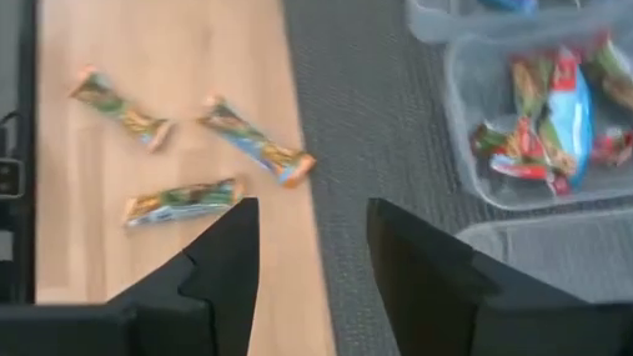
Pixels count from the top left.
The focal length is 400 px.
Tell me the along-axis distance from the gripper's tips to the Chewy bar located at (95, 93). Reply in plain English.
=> The Chewy bar located at (95, 93): 346 mm.
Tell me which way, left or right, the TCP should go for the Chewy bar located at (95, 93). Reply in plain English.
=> Pretty sure it's left.
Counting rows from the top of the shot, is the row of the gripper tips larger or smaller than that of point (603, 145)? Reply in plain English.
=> The row number is larger for the gripper tips.
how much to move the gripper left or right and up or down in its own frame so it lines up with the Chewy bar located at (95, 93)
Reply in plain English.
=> Move the gripper 214 mm left and 47 mm down.
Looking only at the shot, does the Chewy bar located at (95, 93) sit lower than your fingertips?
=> No.
